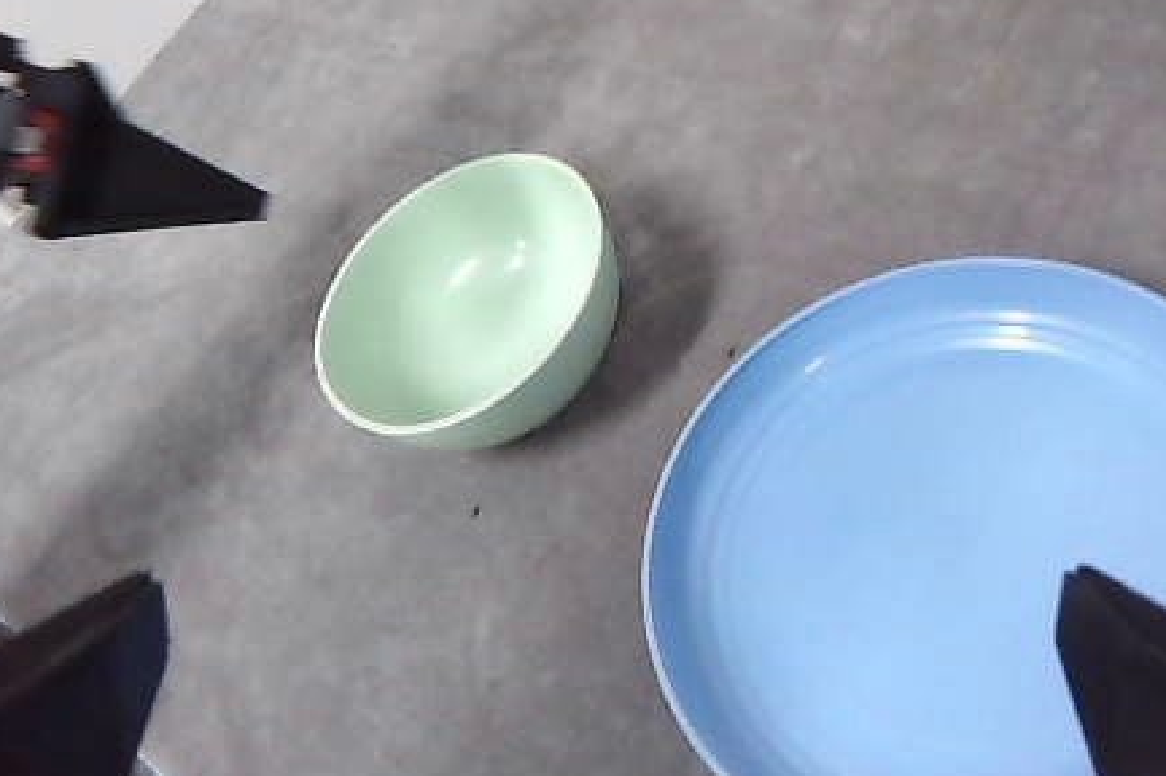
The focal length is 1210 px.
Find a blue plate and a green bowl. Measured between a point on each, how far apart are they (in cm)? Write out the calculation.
Blue plate: pixel (962, 429), depth ≈ 40.5 cm
Green bowl: pixel (467, 313), depth ≈ 55.4 cm
Offset across the image ≈ 18.7 cm
Depth offset = 55.4 − 40.5 = 14.9 cm
Straight-line distance = √(offset across the image² + depth offset²) = √(18.7² + 14.9²) = 23.9 cm
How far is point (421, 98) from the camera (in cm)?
66.9
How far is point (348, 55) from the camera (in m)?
0.73
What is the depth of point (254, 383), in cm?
59.9
